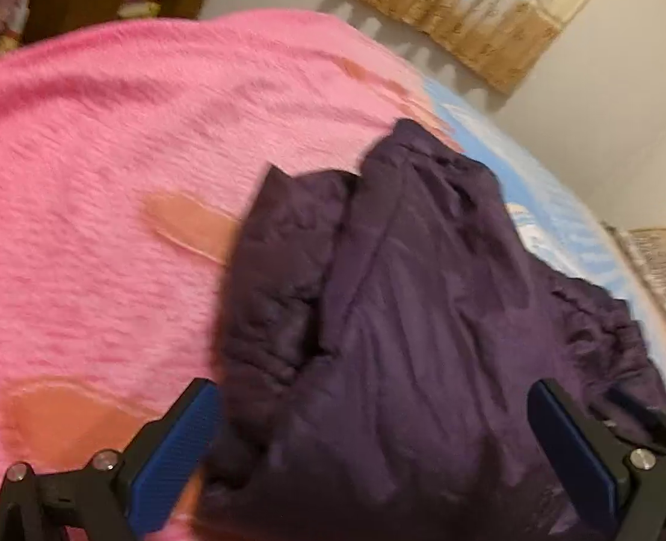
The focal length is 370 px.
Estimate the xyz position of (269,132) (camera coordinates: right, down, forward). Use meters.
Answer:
(-0.044, -0.092, 0.234)

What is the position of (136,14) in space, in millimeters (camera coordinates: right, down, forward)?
(-913, -1134, 1193)

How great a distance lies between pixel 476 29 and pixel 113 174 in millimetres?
2017

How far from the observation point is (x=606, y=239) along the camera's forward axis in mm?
1021

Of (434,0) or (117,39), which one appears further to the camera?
(434,0)

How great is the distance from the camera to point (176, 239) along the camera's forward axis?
146 mm

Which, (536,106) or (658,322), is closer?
(658,322)

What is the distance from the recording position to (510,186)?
0.56 metres

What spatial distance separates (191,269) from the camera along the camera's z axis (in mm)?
142

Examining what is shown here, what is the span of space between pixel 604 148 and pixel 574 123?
0.29 meters

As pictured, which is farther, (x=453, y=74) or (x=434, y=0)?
(x=453, y=74)

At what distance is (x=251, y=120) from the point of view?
230 mm

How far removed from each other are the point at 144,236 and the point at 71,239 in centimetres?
3.2

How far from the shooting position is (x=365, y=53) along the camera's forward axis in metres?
0.61

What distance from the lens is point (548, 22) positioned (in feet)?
4.61

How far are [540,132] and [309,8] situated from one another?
150.6cm

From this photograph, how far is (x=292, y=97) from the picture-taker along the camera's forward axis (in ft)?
0.95

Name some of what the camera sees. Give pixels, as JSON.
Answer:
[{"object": "purple jacket", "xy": [413, 324]}]
